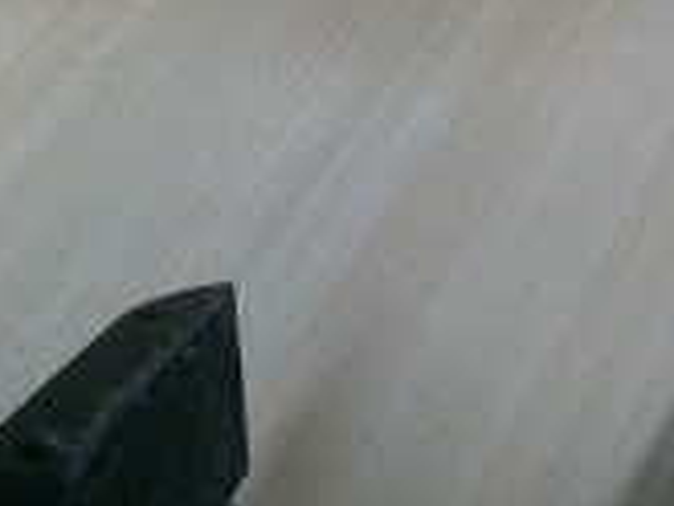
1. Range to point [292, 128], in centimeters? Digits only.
13.3
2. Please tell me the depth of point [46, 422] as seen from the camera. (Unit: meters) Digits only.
0.070
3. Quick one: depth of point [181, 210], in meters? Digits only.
0.130
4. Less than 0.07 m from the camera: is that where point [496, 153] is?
no
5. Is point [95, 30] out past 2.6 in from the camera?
yes
